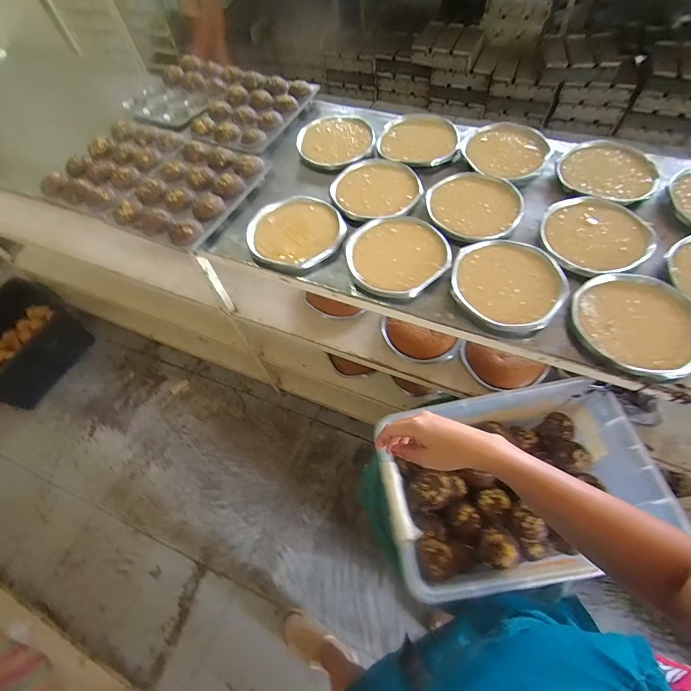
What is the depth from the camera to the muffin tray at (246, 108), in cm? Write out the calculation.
Opposite edges: (190, 130), (319, 87)
True size across the view ~ 37.8 cm
Apparent size = sqrt((319 - 190)**2 + (130 - 87)**2) = 136 px
Focal length ~ 370 px
Distance from the camera = focal length * true size / apparent size = 370 * 37.8 / 136 = 102.8 cm
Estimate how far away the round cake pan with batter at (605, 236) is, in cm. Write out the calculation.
Opposite edges: (539, 235), (656, 235)
True size across the view ~ 23.1 cm
Apparent size = 656 - 539 = 117 px
Distance from the camera = focal length * true size / apparent size = 370 * 23.1 / 117 = 73.1 cm
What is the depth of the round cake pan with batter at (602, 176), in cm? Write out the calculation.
Opposite edges: (558, 162), (658, 183)
True size across the view ~ 22.0 cm
Apparent size = sqrt((658 - 558)**2 + (183 - 162)**2) = 102 px
Distance from the camera = focal length * true size / apparent size = 370 * 22.0 / 102 = 79.8 cm
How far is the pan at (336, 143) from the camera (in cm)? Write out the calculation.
Opposite edges: (296, 143), (375, 143)
True size across the view ~ 20.5 cm
Apparent size = 375 - 296 = 79 px
Distance from the camera = focal length * true size / apparent size = 370 * 20.5 / 79 = 96.0 cm
